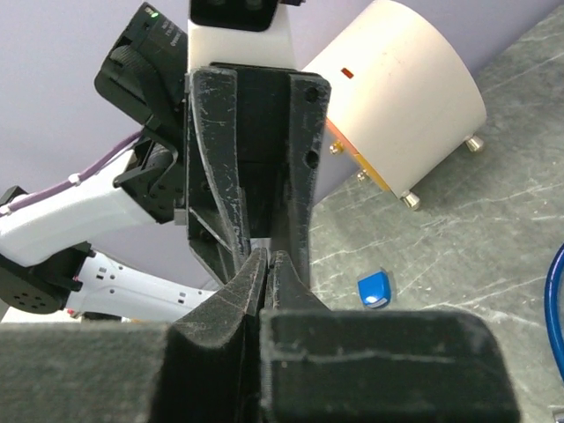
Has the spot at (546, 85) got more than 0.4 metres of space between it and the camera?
Yes
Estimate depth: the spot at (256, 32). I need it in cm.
19.9 centimetres
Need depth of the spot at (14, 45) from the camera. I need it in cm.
56.0 centimetres
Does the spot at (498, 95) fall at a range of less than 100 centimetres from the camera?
Yes
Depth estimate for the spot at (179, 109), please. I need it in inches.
10.8 inches
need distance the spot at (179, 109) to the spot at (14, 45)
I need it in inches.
18.2 inches
